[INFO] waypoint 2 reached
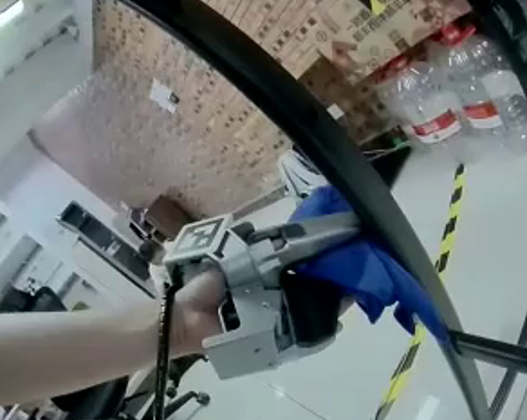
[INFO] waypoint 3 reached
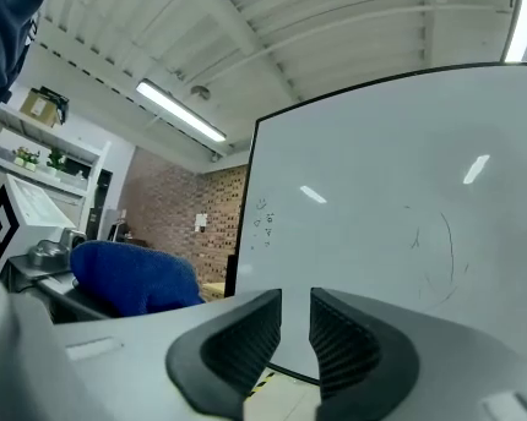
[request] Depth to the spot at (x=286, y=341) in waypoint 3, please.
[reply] The spot at (x=286, y=341) in waypoint 3 lies at roughly 1.5 ft from the camera.
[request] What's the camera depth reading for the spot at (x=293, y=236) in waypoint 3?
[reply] The spot at (x=293, y=236) in waypoint 3 appears at a camera distance of 1.7 ft.
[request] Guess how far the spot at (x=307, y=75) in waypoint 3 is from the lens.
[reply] The spot at (x=307, y=75) in waypoint 3 has a depth from the camera of 5.0 ft.
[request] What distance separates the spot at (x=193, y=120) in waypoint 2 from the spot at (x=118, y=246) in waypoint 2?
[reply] As the crow flies, the spot at (x=193, y=120) in waypoint 2 to the spot at (x=118, y=246) in waypoint 2 is 14.8 ft.
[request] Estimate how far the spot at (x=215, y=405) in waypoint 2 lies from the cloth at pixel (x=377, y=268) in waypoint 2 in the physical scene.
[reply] The distance separating the cloth at pixel (x=377, y=268) in waypoint 2 and the spot at (x=215, y=405) in waypoint 2 is roughly 3.6 ft.
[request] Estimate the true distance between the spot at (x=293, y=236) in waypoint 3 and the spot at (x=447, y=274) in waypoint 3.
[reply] The straight-line distance between the spot at (x=293, y=236) in waypoint 3 and the spot at (x=447, y=274) in waypoint 3 is 1.3 ft.
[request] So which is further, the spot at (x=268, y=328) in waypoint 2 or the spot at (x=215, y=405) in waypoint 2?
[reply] Given the spot at (x=268, y=328) in waypoint 2 and the spot at (x=215, y=405) in waypoint 2, the farther one from the lens is the spot at (x=215, y=405) in waypoint 2.
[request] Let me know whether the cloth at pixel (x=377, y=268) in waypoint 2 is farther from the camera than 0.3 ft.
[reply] Yes.
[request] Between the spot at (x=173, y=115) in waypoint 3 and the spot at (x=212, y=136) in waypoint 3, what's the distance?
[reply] The vector from the spot at (x=173, y=115) in waypoint 3 to the spot at (x=212, y=136) in waypoint 3 has a length of 2.4 ft.
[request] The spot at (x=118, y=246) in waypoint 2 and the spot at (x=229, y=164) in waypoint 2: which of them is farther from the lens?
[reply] Between the spot at (x=118, y=246) in waypoint 2 and the spot at (x=229, y=164) in waypoint 2, the object deeper in the scene is the spot at (x=118, y=246) in waypoint 2.
